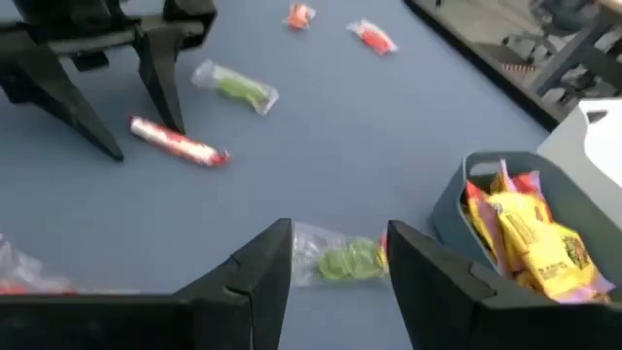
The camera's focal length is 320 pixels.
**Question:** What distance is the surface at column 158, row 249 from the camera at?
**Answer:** Around 7.1 in.

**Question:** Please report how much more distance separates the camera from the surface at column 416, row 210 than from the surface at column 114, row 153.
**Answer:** Around 2.1 in.

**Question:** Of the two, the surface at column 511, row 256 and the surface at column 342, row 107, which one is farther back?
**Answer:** The surface at column 342, row 107.

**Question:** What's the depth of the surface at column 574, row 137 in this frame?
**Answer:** Around 11.2 in.

